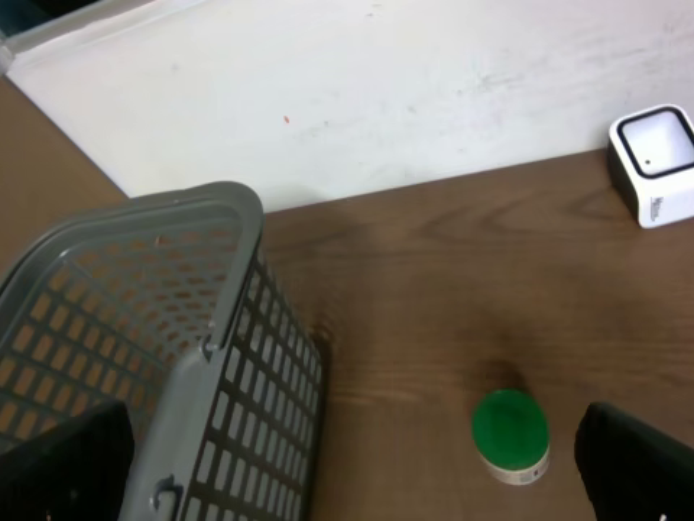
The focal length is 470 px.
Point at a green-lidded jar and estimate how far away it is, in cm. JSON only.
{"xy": [509, 420], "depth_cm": 41.6}
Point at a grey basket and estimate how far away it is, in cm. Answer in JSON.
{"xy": [136, 313], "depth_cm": 57.7}
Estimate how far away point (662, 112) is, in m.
0.543
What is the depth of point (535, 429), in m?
0.408
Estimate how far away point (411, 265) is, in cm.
65.3
